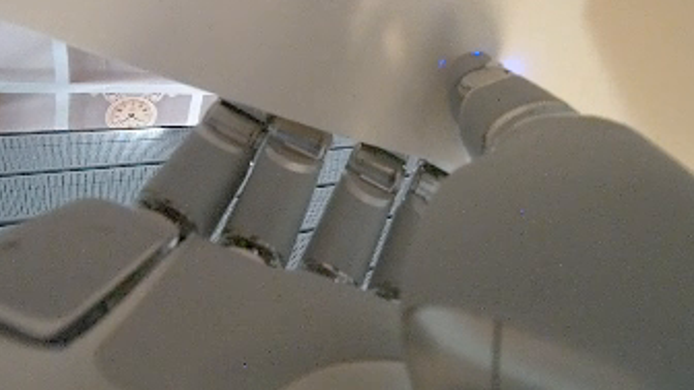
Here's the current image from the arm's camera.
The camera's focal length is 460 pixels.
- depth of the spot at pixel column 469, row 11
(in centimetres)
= 12.9
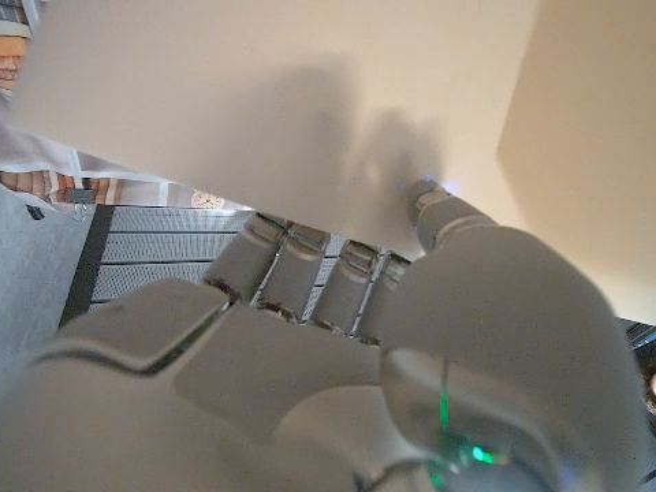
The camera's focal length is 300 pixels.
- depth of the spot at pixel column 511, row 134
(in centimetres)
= 13.7
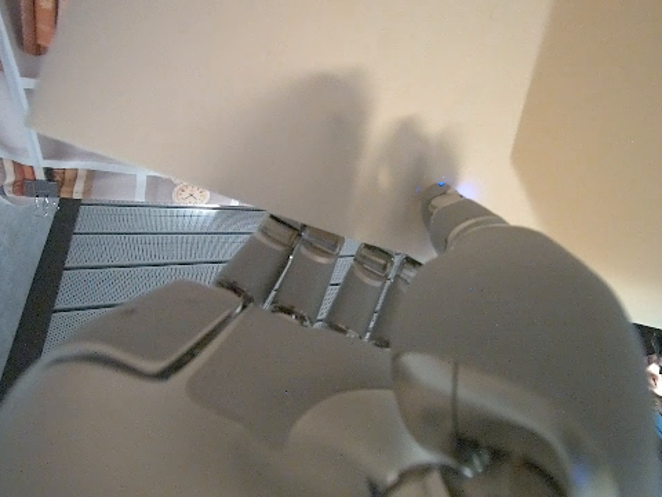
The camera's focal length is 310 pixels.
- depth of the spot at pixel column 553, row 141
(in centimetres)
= 13.7
